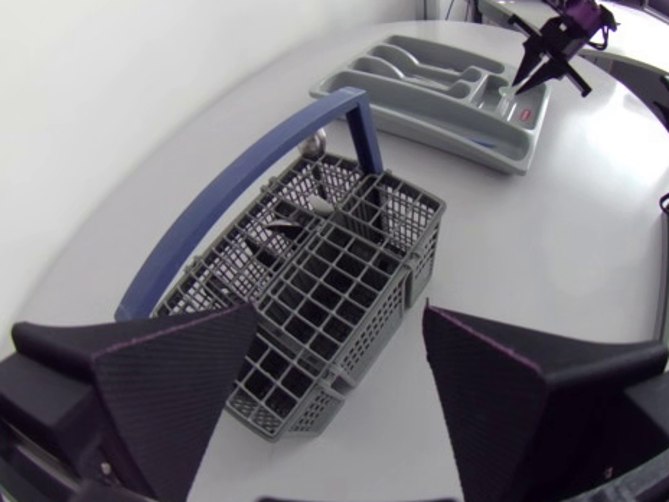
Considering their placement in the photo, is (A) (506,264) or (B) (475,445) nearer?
(B) (475,445)

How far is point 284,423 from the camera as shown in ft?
0.593

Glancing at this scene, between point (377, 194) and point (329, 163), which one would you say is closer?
point (377, 194)

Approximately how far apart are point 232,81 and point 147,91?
0.221 meters

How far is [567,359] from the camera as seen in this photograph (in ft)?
0.146

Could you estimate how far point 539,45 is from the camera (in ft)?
1.076

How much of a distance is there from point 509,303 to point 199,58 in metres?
0.722

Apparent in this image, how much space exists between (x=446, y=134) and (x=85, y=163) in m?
0.641

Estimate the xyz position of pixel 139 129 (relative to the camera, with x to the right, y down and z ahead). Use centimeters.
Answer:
(-40.6, -23.9, 55.0)

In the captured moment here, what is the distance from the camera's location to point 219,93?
66.4cm

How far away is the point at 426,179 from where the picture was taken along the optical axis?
0.419 metres

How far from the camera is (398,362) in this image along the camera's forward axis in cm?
30.3

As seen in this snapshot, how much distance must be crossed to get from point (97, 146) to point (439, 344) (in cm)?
67.2

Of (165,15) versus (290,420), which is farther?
(165,15)

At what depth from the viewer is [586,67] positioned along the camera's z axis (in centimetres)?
53.5

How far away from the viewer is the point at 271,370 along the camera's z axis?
0.685 ft

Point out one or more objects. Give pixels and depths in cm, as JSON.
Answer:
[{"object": "basket", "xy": [329, 267], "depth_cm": 23.1}]

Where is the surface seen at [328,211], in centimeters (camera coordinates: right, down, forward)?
(-0.5, -3.1, 25.9)
